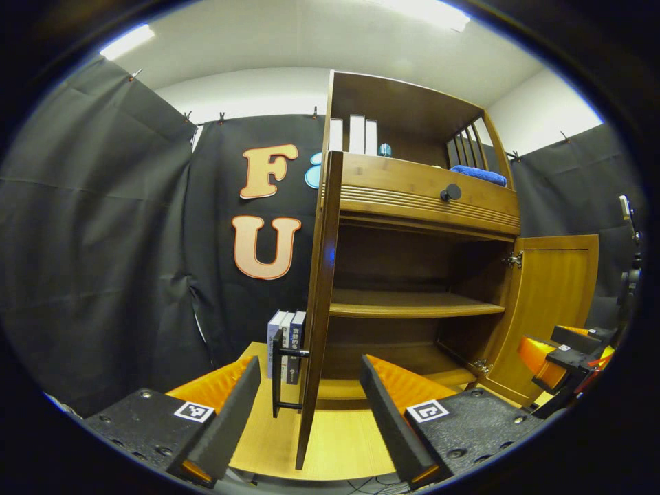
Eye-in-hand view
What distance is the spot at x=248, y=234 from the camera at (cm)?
92.5 cm.

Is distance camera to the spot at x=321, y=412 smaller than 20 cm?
Nope.

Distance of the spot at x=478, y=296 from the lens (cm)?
57.3 cm.

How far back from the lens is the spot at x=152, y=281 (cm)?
66.8 cm.

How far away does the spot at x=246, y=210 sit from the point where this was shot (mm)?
927 mm.

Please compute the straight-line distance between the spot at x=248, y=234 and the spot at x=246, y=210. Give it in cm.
13.0 cm.

